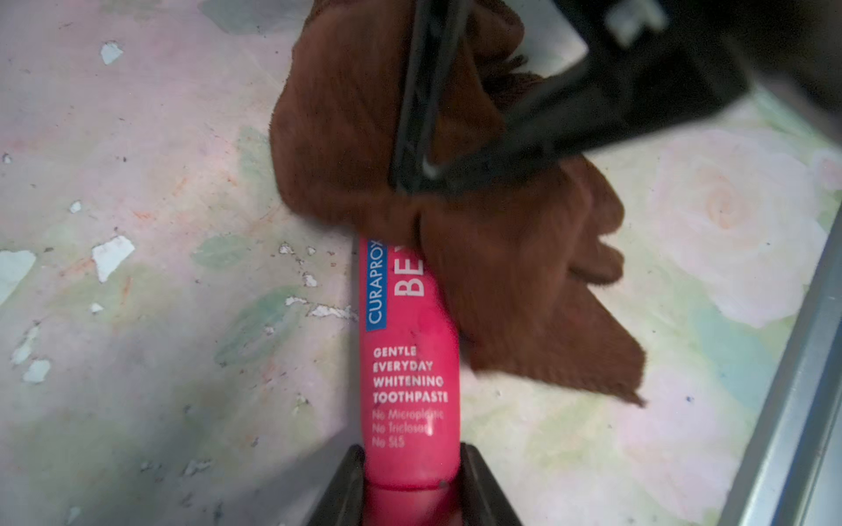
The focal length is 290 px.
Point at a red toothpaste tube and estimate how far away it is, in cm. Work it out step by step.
Pixel: (408, 329)
Endpoints: (360, 383), (458, 380)
Apparent span = √((458 − 360)² + (383 − 380)²) = 98 px
Physical span ≈ 2.9 cm
Depth = focal length × physical span / apparent span = 290 × 2.9 / 98 = 8.6 cm
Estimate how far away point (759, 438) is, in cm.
11.1
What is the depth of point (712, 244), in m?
0.13
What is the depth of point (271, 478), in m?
0.09
